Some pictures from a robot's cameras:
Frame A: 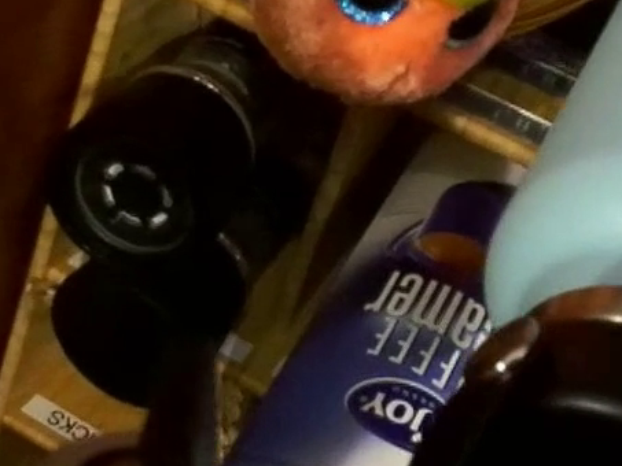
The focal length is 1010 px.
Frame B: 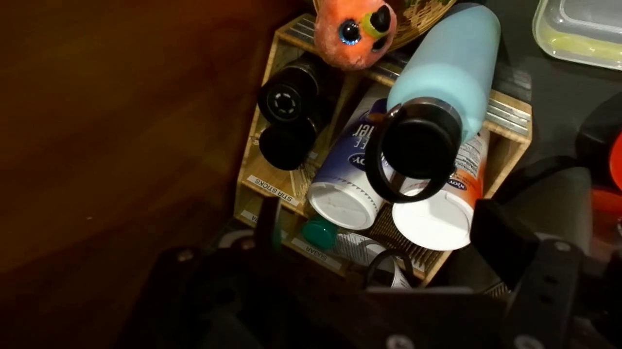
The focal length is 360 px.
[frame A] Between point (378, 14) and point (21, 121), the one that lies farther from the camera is point (21, 121).
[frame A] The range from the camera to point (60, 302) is 35.9 cm.
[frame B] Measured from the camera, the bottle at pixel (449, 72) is 25.6 cm away.
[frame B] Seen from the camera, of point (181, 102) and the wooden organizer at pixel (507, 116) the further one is the wooden organizer at pixel (507, 116).
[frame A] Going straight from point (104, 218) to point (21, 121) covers 6.0 cm.
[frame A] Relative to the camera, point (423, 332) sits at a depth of 32.2 cm.
